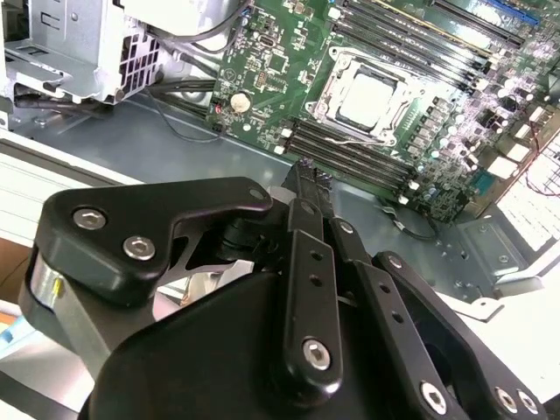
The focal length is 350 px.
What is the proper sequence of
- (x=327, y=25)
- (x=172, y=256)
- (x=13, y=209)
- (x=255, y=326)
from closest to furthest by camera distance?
(x=255, y=326), (x=172, y=256), (x=327, y=25), (x=13, y=209)

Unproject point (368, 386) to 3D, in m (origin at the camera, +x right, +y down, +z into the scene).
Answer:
(0.018, 0.036, 0.069)

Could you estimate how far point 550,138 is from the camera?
31.1 centimetres

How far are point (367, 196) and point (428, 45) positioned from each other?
161 mm

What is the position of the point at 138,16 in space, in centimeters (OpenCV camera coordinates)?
(-10.0, -13.8, 24.7)

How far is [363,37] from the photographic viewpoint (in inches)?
12.24

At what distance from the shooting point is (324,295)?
0.256 ft

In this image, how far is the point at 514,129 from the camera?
33.5 cm

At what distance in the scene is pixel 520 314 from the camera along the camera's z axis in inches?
10.88

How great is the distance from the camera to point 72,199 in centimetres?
7.5

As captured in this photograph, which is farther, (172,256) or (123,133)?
(123,133)

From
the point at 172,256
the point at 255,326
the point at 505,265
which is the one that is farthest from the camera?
the point at 505,265

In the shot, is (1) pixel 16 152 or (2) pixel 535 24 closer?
(1) pixel 16 152

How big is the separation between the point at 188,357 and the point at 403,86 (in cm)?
33.0

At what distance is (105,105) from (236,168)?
0.13m

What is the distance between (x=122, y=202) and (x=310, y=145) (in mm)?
304

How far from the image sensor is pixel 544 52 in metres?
0.30

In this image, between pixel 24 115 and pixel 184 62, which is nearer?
pixel 24 115

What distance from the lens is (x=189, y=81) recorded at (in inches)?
14.05

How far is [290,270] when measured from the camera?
8.2 centimetres

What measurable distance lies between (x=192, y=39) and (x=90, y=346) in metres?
0.25

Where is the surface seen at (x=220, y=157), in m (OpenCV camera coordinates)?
(-0.056, -0.050, 0.339)

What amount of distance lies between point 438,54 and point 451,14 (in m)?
0.03
